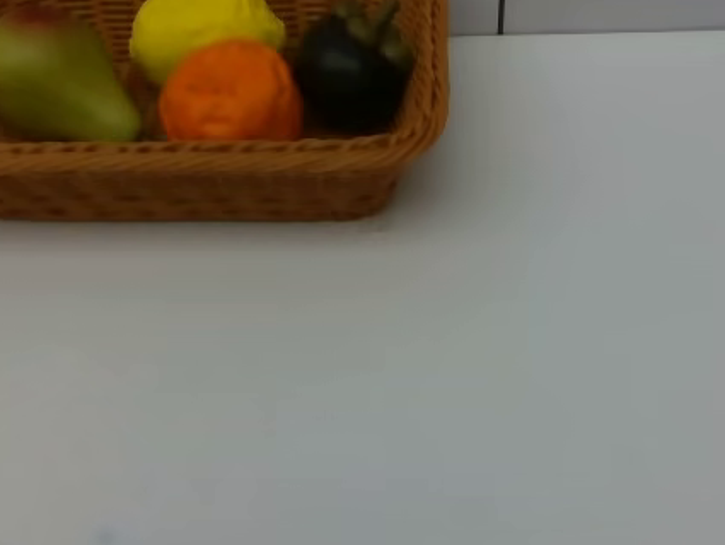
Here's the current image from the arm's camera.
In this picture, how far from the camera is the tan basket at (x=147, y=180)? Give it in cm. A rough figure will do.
52 cm
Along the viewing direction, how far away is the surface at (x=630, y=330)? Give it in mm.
497 mm
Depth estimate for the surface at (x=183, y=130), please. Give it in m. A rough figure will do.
0.54 m
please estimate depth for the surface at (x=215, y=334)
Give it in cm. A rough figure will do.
51 cm
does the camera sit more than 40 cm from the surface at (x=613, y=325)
Yes
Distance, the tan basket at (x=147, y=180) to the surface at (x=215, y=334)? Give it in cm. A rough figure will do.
9 cm
